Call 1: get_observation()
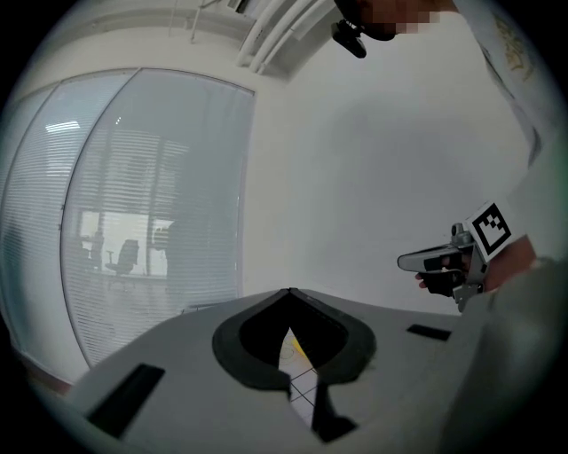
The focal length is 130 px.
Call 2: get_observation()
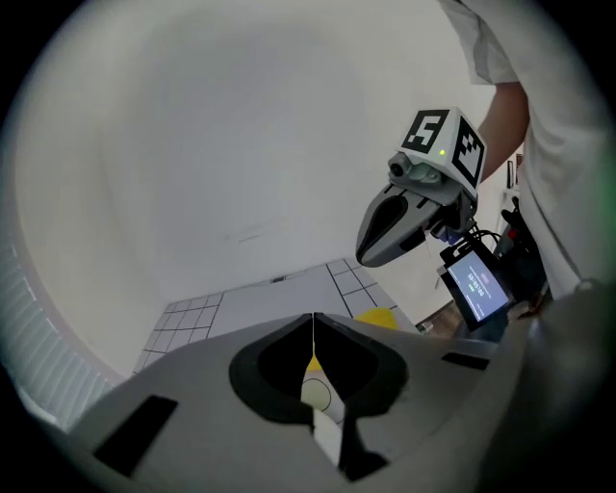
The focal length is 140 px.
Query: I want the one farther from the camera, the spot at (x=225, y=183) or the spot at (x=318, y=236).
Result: the spot at (x=318, y=236)
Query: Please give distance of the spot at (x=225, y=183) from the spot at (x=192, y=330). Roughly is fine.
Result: 34cm
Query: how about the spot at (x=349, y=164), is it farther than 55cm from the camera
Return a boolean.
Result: false
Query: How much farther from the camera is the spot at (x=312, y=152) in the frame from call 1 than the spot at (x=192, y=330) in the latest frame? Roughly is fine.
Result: 45cm
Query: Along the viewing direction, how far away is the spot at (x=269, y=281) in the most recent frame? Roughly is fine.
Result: 37cm
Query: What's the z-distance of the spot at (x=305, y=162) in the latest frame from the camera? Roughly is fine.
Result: 29cm
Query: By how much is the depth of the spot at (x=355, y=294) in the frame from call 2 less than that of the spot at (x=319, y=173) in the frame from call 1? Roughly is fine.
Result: 39cm
